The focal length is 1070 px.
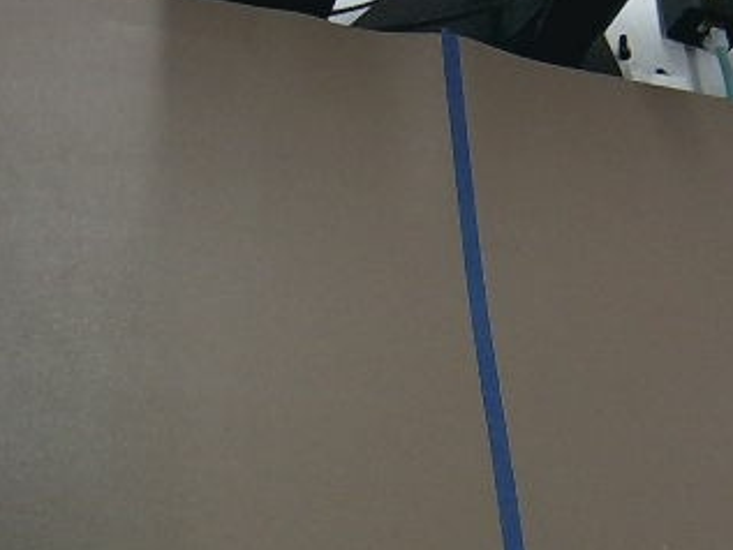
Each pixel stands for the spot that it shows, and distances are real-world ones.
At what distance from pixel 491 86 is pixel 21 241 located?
290 mm

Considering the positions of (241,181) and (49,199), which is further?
(241,181)

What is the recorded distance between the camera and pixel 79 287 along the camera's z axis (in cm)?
46.3

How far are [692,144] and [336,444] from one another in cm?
31.9

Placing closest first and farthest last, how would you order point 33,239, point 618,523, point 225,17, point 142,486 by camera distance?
point 142,486 → point 33,239 → point 618,523 → point 225,17

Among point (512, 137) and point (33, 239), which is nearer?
point (33, 239)

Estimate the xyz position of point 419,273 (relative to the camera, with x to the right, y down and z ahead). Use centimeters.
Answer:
(2.6, 0.0, 53.6)

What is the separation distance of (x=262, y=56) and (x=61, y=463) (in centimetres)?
25.6

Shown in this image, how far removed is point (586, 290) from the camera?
1.868 feet

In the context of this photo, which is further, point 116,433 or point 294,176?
point 294,176

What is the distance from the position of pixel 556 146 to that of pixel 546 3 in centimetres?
18.0

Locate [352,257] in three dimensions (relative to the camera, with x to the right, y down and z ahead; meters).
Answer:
(-0.007, -0.008, 0.526)

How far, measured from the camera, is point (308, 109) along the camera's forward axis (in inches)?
22.28

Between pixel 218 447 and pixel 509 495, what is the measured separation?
0.447 feet

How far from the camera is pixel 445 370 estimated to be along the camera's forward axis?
0.511 m

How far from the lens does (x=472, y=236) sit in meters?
0.560

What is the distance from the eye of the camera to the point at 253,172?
532 millimetres

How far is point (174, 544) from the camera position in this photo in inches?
16.50

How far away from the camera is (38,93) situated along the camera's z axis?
20.02 inches

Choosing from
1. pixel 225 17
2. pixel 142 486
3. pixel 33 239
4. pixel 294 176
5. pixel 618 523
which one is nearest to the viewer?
pixel 142 486

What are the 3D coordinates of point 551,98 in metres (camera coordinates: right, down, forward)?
(0.106, -0.102, 0.637)

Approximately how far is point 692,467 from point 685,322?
3.33 inches

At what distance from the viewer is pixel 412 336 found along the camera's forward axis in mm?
515
